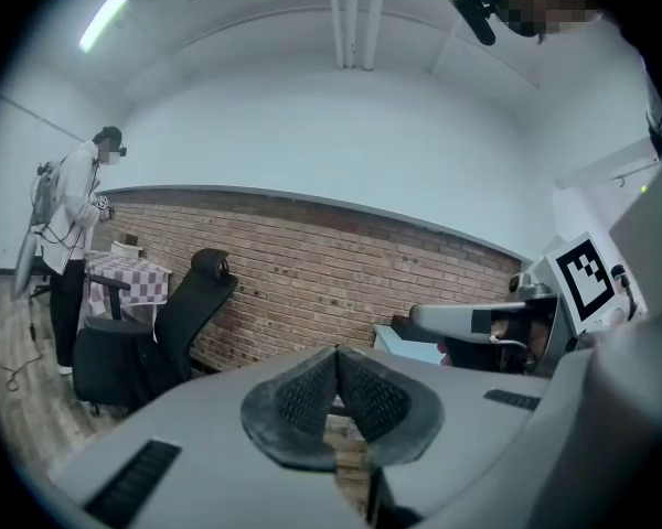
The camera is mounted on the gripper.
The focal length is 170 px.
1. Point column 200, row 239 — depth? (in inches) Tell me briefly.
In camera coordinates, point column 200, row 239 has a depth of 42.0 in.
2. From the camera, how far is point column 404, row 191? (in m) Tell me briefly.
In this image, the depth of point column 404, row 191 is roughly 0.883 m.
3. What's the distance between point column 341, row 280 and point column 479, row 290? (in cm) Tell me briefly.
Straight-line distance, point column 341, row 280 to point column 479, row 290: 102.8 cm.
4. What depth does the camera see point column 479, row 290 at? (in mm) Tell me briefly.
Point column 479, row 290 is at a depth of 977 mm.
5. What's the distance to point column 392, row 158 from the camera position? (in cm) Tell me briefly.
Point column 392, row 158 has a depth from the camera of 89.0 cm.
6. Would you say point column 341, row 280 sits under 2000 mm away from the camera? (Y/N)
Y
